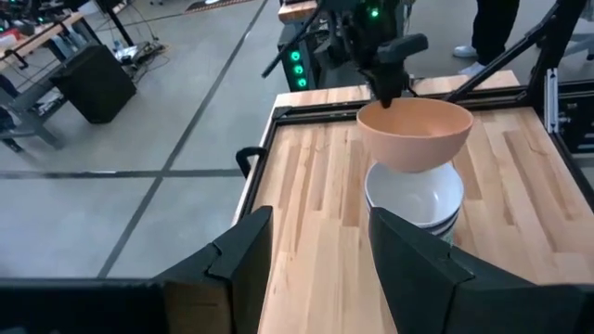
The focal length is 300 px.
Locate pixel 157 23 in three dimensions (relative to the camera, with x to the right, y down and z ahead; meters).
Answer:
(-2.540, -2.619, 5.340)

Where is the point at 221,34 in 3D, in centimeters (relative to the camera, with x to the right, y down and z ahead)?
(-110.6, -192.2, 426.0)

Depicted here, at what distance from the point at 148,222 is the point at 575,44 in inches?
131.30

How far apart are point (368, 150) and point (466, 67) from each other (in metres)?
2.188

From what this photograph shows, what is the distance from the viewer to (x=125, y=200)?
2.277 metres

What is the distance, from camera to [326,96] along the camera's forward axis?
3.422ft

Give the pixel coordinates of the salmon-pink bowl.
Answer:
(415, 133)

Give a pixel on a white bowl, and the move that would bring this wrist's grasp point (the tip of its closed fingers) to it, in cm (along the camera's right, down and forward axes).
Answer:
[415, 194], offset (20.3, 2.6, 43.9)

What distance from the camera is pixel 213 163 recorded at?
235.1 cm

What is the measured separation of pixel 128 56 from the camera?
4.030 metres

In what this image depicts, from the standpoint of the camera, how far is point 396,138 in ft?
1.191

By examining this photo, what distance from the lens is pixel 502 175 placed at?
0.684m

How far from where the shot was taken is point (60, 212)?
236.1cm

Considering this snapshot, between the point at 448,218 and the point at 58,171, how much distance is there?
3.407 m

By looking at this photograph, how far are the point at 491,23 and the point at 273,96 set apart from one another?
5.951ft

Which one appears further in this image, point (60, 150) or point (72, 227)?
point (60, 150)

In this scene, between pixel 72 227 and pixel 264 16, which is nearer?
pixel 72 227

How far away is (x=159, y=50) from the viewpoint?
4392 mm

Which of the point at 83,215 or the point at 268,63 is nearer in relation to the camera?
the point at 83,215
